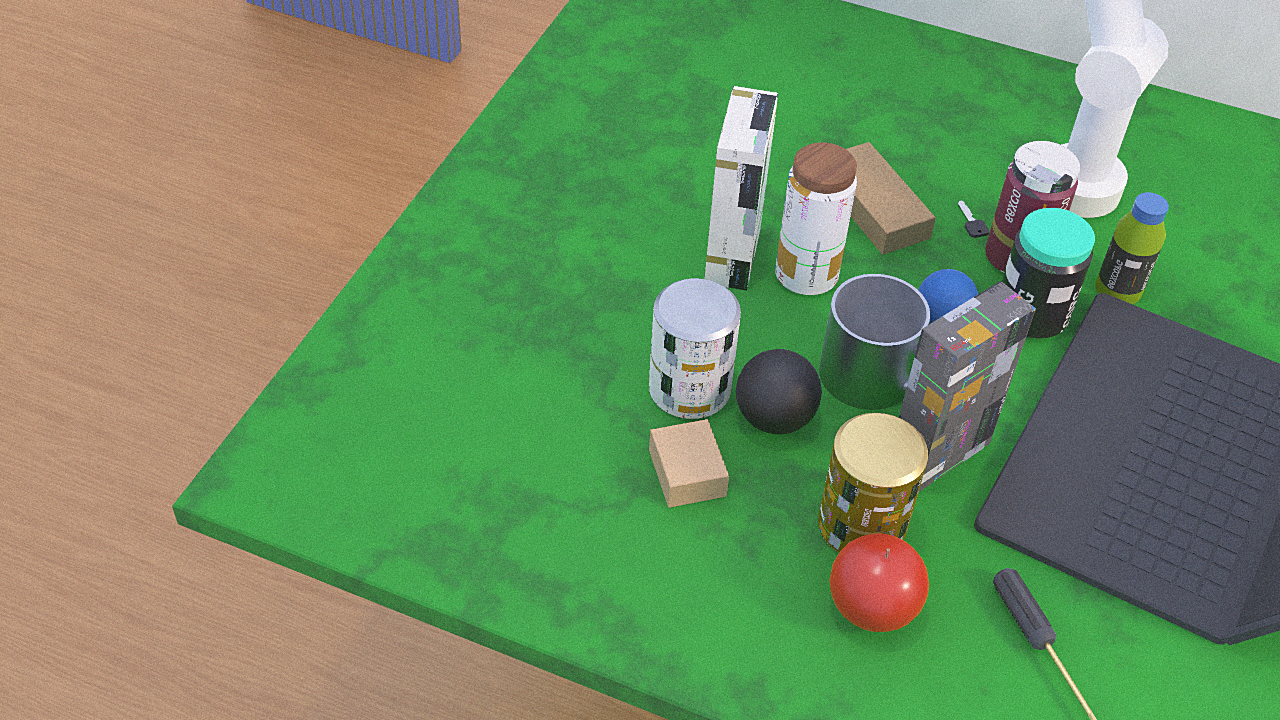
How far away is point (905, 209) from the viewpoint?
1.483m

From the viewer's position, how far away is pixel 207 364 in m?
2.329

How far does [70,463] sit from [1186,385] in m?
1.569

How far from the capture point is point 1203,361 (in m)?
1.386

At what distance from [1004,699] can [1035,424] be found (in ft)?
0.900

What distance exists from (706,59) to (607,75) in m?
0.115

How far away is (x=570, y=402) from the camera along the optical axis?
1342 millimetres

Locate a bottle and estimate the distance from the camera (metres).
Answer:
(1134,249), 1.395 metres

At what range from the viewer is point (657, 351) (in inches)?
50.81

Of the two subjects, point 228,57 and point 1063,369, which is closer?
point 1063,369

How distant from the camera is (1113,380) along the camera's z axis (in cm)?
136.8

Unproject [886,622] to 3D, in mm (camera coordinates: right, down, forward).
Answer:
(190, 202, 1158)

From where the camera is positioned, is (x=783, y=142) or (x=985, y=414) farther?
(x=783, y=142)

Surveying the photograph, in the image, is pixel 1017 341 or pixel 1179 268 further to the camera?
pixel 1179 268

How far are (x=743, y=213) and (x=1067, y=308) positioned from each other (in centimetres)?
31.2

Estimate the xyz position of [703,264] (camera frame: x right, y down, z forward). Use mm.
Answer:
(62, -93, 1464)

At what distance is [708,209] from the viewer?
4.977ft

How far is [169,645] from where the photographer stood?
78.76 inches

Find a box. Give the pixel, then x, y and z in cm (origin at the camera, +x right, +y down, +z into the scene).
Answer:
(965,376), at (25.8, 1.3, 119.3)
